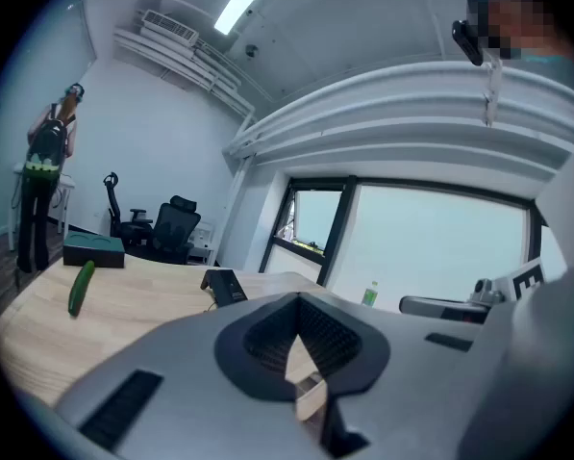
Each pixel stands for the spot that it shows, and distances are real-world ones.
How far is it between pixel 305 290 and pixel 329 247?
0.53 m

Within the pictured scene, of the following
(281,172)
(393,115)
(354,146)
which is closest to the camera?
(393,115)

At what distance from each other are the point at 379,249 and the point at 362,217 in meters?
0.32

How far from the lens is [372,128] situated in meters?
0.85

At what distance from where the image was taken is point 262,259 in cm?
187.1

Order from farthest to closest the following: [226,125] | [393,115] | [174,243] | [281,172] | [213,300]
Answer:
1. [226,125]
2. [281,172]
3. [174,243]
4. [393,115]
5. [213,300]

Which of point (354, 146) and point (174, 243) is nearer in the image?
point (354, 146)

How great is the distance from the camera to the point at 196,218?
1581mm

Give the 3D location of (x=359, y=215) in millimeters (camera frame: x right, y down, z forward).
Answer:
(654, -132, 1221)

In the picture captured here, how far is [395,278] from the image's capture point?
0.90 meters

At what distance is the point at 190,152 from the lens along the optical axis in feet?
5.95

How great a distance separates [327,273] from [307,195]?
3.487ft

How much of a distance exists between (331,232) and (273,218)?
0.82 metres

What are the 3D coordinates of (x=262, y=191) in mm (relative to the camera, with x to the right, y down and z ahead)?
(-331, -497, 1855)

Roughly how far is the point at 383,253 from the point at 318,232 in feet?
2.67

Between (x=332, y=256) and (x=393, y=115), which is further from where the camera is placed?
(x=332, y=256)

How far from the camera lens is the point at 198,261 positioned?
85.30 inches

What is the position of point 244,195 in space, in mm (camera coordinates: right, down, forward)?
(-668, -533, 2204)

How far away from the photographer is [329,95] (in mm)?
693

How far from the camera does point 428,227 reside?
31.51 inches

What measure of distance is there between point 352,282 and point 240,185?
6.235ft

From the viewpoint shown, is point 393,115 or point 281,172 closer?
point 393,115

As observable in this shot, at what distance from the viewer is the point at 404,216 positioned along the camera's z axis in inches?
37.24
